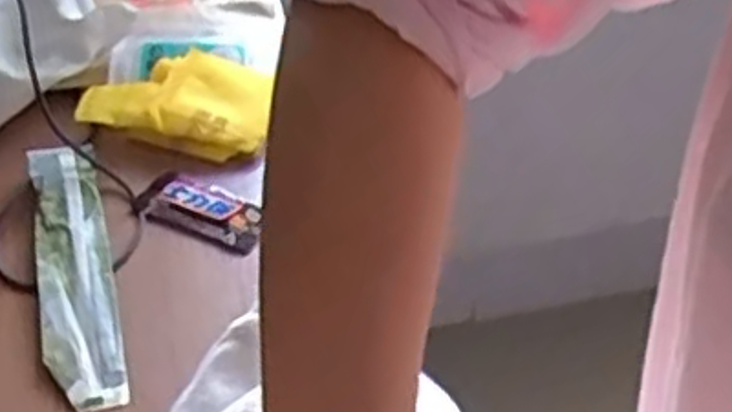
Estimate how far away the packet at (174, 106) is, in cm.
74.7
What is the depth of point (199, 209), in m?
0.686
